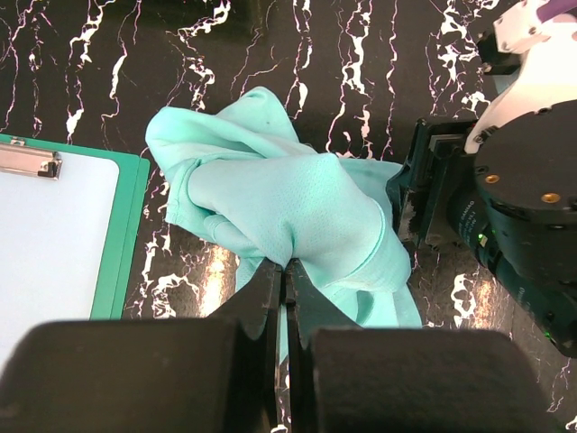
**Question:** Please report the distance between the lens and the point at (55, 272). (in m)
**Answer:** About 0.349 m.

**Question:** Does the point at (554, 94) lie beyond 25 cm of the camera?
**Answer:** no

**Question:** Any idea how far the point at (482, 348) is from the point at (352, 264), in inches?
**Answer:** Straight line: 5.0 in.

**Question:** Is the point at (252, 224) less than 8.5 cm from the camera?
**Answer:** no

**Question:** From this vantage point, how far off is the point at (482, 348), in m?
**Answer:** That's 0.033 m.

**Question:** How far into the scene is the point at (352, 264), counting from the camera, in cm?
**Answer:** Its depth is about 15.8 cm.

